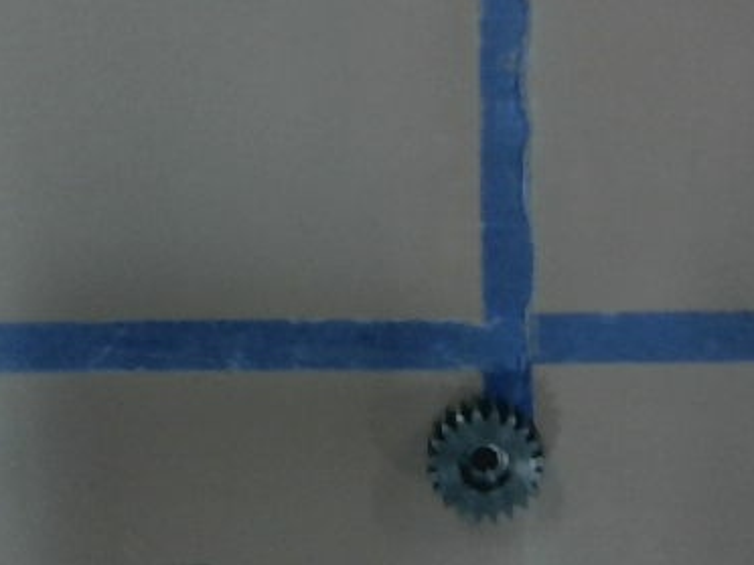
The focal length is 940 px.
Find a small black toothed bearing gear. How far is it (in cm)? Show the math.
Pixel: (485, 446)
Endpoints: (485, 397), (485, 517)
Apparent size = 517 - 397 = 120 px
Actual size ≈ 2.3 cm
Depth = focal length × actual size / apparent size = 940 × 2.3 / 120 = 18.0 cm
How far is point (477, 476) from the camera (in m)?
0.178
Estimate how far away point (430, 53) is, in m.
0.173
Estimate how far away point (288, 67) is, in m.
0.174
